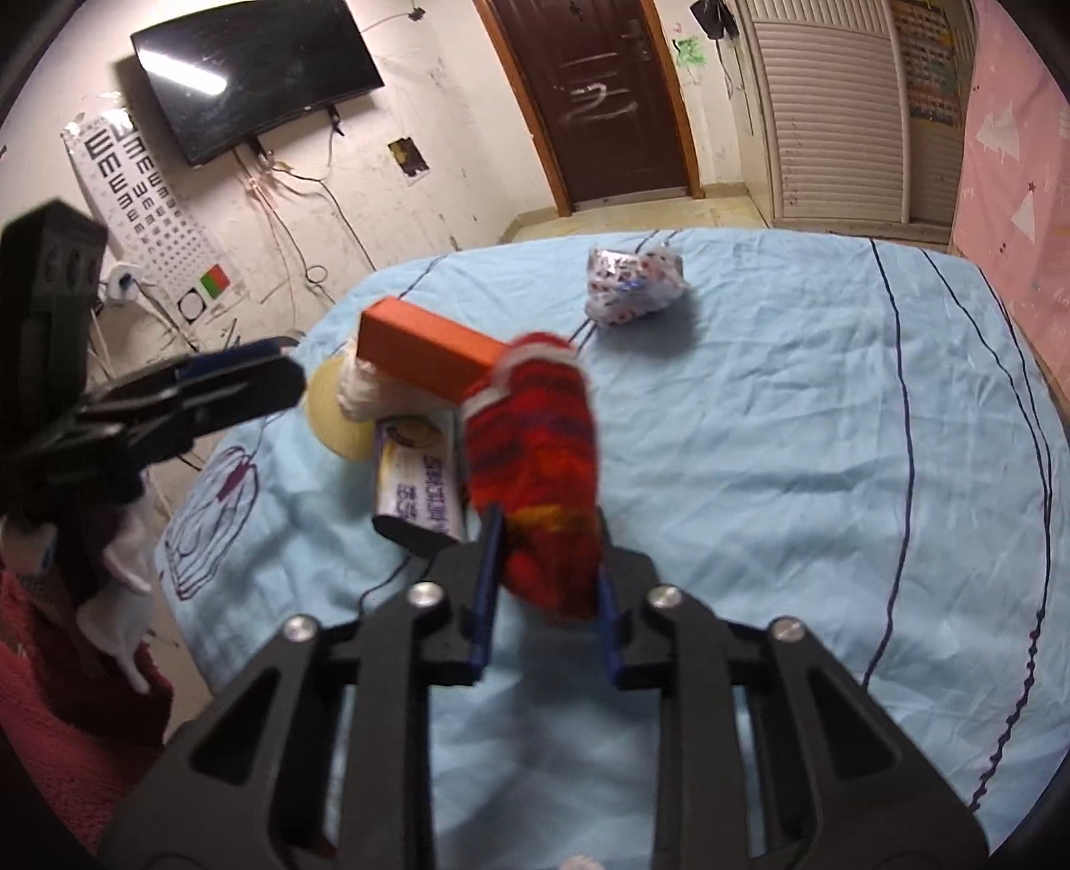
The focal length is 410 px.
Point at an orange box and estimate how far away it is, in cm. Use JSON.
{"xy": [429, 351], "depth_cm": 15.3}
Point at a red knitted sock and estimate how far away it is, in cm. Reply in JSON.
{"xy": [529, 427], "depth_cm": 10.6}
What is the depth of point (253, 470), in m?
0.240
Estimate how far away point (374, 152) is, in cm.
126.4
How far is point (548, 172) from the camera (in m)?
2.156
